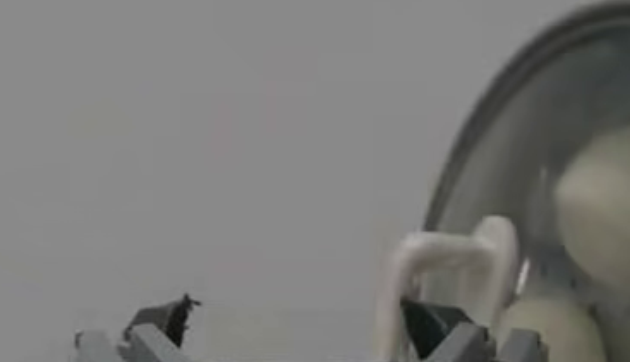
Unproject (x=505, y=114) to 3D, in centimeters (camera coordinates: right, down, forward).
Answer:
(9.6, -3.4, 29.7)

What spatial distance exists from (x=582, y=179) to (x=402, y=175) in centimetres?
25.8

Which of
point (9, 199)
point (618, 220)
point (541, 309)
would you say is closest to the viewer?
point (618, 220)

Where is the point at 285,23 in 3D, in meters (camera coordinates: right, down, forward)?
(-0.027, -0.141, 0.506)

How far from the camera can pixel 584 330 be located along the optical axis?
29.6cm

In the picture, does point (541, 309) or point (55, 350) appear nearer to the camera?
point (541, 309)

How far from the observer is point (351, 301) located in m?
0.522

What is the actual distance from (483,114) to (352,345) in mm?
291

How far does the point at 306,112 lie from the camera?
510 mm

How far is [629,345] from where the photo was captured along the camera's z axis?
28.2 cm

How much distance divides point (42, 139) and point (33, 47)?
0.082 metres

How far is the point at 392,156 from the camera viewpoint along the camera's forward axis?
20.51 inches

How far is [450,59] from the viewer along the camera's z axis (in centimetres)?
52.7

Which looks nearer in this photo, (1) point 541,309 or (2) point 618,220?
(2) point 618,220

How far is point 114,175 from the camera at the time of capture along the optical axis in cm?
48.8

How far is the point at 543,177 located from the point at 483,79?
0.776ft

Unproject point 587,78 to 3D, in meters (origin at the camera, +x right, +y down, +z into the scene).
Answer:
(0.123, -0.047, 0.267)

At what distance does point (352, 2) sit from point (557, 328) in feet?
1.089

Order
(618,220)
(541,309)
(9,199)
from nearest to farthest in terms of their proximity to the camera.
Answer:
(618,220) < (541,309) < (9,199)

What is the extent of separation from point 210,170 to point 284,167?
0.066 m

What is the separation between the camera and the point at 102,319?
1.607 ft

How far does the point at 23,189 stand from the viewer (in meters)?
0.477
